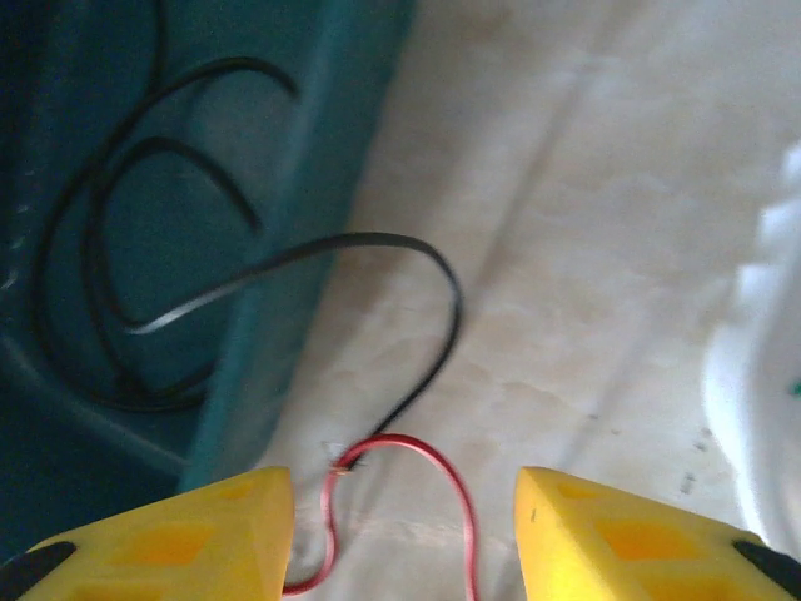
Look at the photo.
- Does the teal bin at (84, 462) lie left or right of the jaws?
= left
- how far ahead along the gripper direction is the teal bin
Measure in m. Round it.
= 0.07
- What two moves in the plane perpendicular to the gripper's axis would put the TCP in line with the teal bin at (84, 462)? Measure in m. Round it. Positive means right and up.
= -0.12, -0.06
